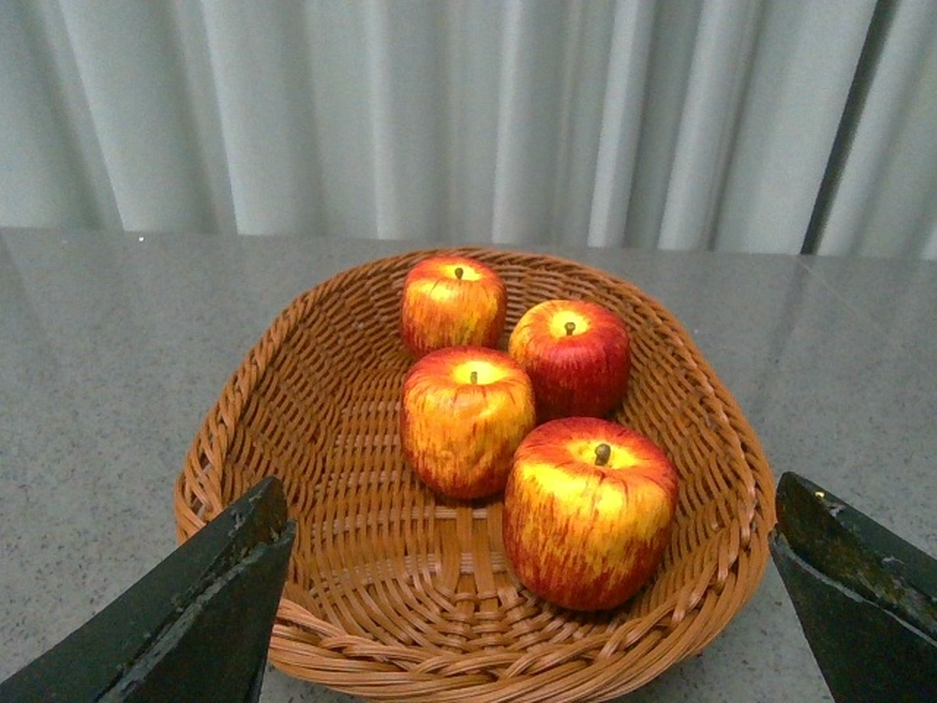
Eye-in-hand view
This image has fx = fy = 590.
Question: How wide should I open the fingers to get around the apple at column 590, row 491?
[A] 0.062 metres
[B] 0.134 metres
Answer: A

